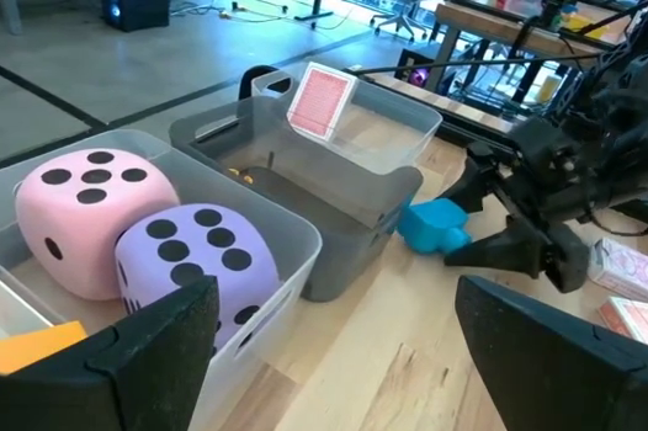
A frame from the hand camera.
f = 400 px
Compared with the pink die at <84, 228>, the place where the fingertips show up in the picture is lower.
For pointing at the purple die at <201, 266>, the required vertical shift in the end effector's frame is down.
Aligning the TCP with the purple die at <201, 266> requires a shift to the left.
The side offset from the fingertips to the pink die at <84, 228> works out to 14 centimeters left.
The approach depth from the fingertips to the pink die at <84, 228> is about 12 centimeters.
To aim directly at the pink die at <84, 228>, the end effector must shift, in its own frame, down.
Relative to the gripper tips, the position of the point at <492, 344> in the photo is lower.
